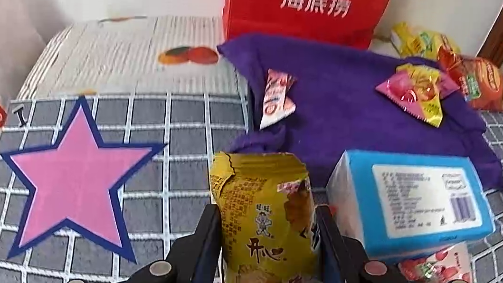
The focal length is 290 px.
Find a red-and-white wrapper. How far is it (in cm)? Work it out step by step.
Location: (276, 99)
Endpoints: (263, 99), (294, 103)
Apparent size = sqrt((294 - 263)^2 + (103 - 99)^2) = 31 px
Real size ≈ 3.3 cm
Depth = focal length * real size / apparent size = 290 * 3.3 / 31 = 30.9 cm
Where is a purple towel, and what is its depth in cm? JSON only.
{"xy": [347, 103], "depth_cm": 36.1}
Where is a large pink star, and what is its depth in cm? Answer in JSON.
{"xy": [77, 184], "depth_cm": 22.8}
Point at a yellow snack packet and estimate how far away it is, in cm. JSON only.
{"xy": [269, 246], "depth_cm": 9.6}
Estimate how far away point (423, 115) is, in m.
0.354
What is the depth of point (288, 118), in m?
0.324
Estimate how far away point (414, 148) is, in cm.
33.2
